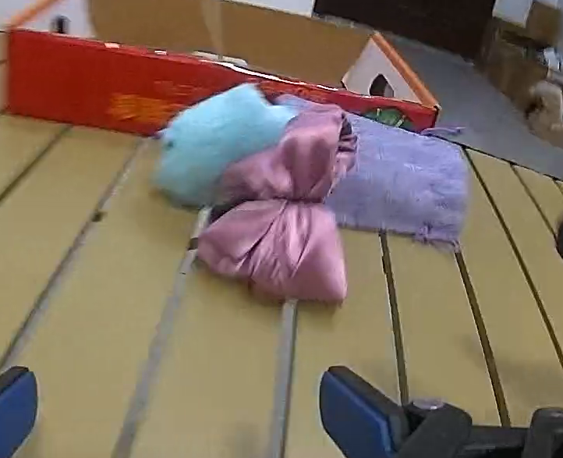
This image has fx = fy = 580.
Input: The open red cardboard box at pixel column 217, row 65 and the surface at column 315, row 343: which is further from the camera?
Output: open red cardboard box at pixel column 217, row 65
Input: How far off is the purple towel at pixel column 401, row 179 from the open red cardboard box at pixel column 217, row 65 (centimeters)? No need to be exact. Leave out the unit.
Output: 15
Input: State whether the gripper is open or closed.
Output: The gripper is open, with its two blue-tipped fingers spread apart.
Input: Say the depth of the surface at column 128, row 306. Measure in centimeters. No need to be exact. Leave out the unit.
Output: 27
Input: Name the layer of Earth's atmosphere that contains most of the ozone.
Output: The stratosphere
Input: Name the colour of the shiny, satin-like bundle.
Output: The shiny bundle is a dusty pink.
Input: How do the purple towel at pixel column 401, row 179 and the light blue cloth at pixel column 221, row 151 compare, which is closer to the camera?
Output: light blue cloth
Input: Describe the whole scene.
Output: Several soft fabric items lie together on a yellowish slatted surface, in front of an open cardboard box. Parts of a gripper show along the bottom edge, and a grey floor with more cardboard boxes can be seen in the background.
